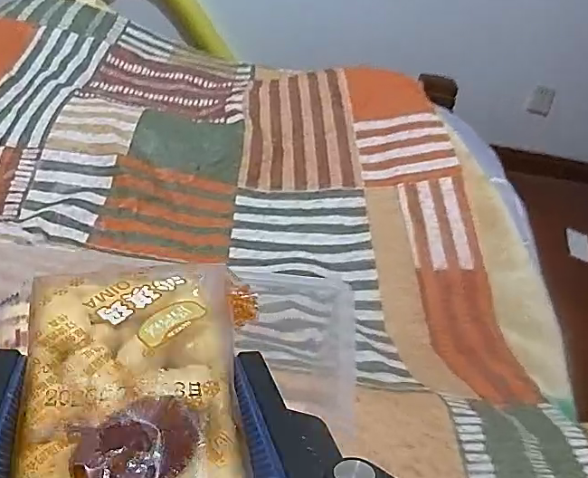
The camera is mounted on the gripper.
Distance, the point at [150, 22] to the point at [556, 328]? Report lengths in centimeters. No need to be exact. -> Roughly 130 cm
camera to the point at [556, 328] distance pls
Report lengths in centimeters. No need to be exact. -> Roughly 44 cm
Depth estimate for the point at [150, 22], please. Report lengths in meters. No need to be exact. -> Roughly 1.39 m
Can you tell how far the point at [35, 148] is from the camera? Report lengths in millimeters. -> Roughly 488 mm
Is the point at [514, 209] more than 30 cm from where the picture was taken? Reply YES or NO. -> YES
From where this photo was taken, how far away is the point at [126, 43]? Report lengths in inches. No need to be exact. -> Roughly 28 in
